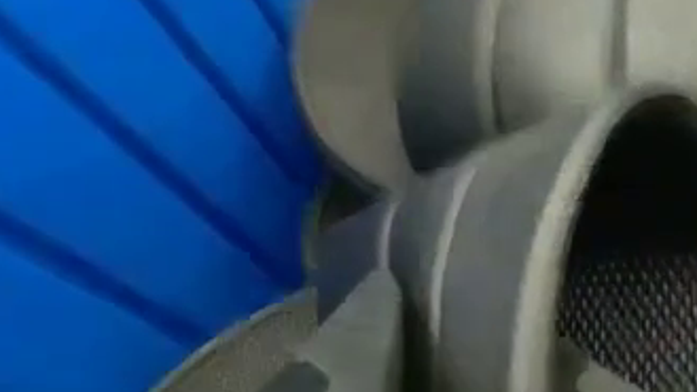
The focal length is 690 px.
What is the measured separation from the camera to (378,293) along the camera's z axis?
0.312ft

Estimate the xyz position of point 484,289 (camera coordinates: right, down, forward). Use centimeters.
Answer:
(1.5, 1.1, 7.8)

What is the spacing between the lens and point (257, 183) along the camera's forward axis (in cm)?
19.9

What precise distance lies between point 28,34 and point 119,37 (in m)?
0.02

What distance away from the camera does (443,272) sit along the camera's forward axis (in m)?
0.09

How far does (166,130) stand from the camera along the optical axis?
6.48 inches

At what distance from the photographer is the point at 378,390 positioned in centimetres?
6.8

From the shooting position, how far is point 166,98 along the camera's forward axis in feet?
0.54

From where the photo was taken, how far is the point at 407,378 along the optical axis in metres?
0.09

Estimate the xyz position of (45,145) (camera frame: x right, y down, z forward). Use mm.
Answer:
(-59, -10, 135)

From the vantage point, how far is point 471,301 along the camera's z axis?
0.08 meters

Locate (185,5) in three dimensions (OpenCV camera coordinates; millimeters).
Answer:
(-39, -46, 165)

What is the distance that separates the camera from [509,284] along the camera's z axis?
0.07 m
